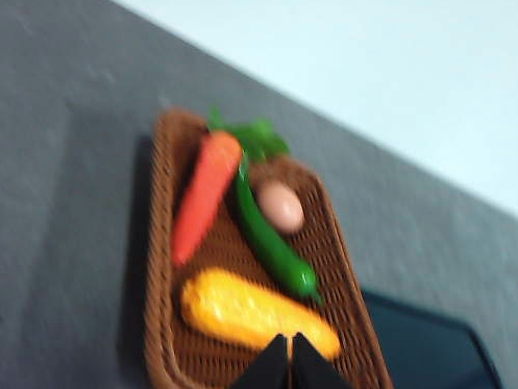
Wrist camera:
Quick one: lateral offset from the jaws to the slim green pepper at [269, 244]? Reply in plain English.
Looks like 2.1 centimetres to the left.
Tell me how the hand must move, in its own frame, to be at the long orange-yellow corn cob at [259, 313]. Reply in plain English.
It's 2.4 centimetres to the left, 10.8 centimetres down and 20.1 centimetres forward.
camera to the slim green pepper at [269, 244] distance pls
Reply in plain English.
It's 44.1 centimetres away.
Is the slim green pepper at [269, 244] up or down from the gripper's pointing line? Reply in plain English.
In the gripper frame, the vertical direction toward the slim green pepper at [269, 244] is down.
